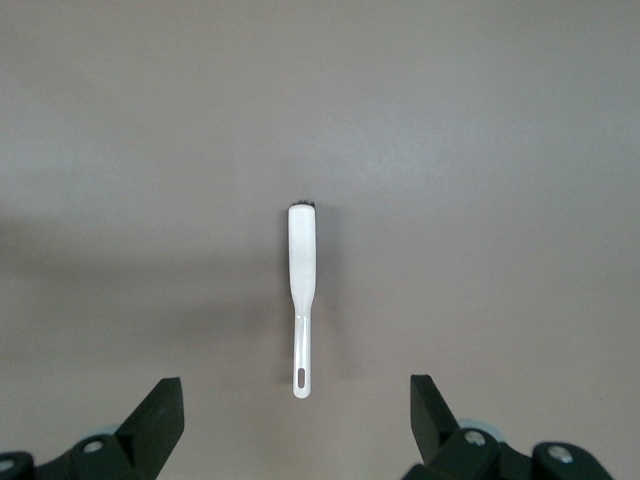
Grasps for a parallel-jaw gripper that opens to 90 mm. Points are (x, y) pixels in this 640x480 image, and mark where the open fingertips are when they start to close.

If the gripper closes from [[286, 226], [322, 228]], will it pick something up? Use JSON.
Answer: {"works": false, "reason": "off_balance"}

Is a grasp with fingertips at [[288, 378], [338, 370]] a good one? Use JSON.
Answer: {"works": false, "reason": "off_balance"}

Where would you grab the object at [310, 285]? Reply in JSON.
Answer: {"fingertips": [[286, 293], [321, 293]]}

